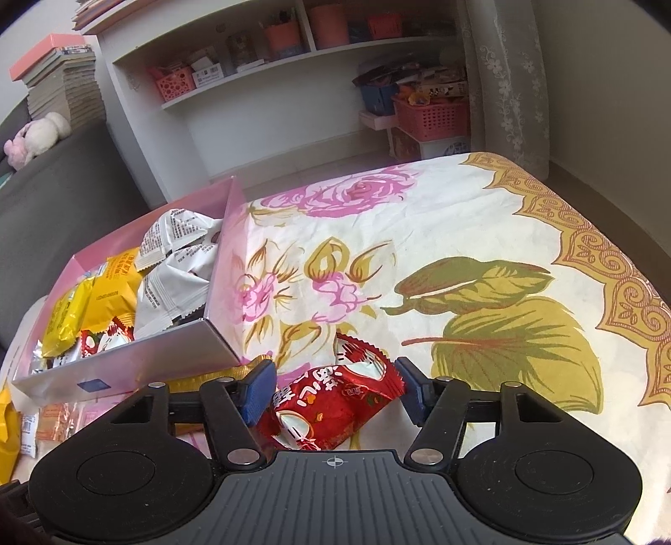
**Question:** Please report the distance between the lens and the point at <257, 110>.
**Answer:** 37.7 in

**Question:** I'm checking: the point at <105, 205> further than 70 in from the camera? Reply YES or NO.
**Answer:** NO

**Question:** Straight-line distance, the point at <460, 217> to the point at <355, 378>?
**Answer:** 7.3 in

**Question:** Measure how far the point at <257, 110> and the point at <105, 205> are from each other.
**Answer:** 24.1 in

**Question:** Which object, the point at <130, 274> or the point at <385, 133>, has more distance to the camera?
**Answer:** the point at <385, 133>

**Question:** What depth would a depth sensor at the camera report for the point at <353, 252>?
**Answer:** 9.6 in

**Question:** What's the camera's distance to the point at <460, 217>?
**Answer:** 9.7 in

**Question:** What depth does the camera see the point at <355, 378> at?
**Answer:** 4.7 in

